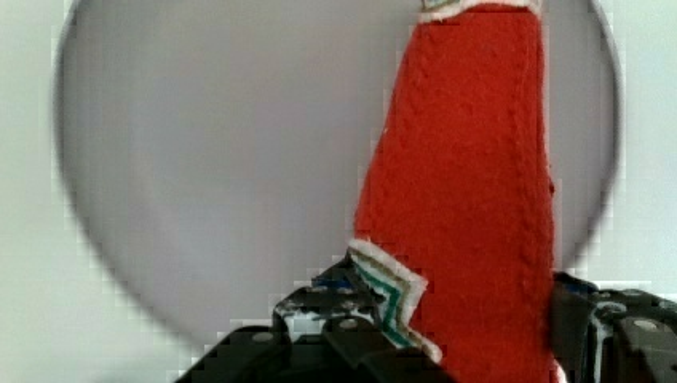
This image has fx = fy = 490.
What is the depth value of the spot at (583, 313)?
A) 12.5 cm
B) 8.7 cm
A
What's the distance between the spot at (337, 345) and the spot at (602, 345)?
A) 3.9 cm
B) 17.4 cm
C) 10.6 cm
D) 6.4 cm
D
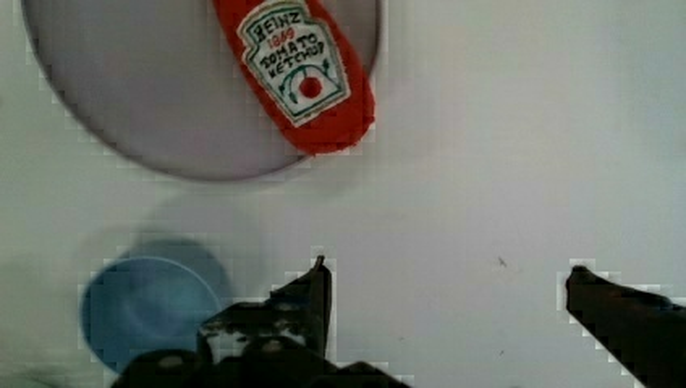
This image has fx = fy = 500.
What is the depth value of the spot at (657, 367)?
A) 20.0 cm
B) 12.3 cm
B
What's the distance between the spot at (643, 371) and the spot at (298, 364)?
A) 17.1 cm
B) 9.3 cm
B
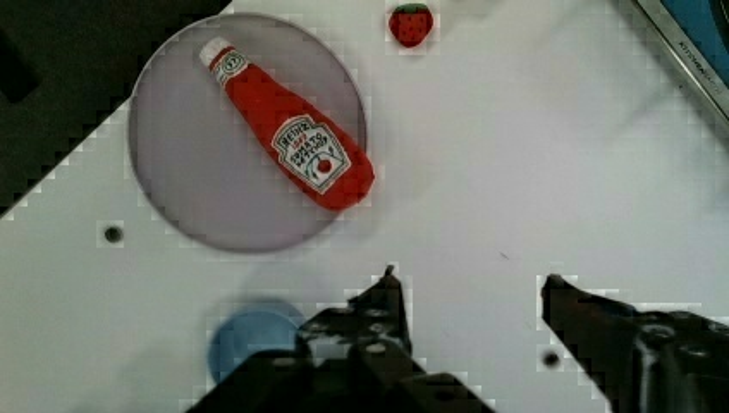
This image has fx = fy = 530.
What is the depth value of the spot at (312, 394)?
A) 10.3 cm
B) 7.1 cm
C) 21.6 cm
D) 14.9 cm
A
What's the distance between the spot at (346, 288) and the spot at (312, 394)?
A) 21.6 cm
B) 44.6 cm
B
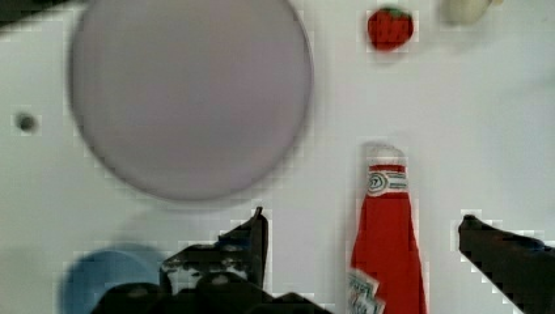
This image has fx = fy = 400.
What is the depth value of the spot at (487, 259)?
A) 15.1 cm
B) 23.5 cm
A
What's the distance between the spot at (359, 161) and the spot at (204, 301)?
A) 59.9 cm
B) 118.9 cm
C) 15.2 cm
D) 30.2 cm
D
